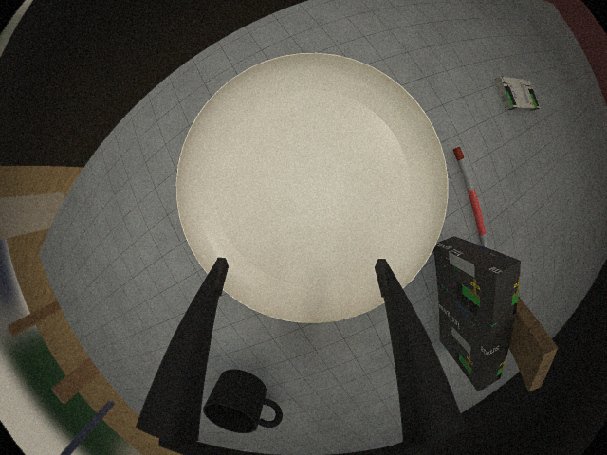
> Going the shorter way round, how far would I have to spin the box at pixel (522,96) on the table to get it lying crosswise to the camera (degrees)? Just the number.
15
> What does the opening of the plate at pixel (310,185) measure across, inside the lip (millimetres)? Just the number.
259
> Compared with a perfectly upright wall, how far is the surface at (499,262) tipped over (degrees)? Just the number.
0
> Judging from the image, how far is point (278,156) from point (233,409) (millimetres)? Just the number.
346
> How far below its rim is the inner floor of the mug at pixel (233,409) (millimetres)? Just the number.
63
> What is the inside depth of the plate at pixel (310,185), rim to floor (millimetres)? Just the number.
28
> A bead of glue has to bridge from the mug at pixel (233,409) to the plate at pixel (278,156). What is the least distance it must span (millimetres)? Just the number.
125
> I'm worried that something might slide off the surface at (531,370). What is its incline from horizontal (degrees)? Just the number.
72
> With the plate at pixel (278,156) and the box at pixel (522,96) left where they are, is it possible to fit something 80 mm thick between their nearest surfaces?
yes
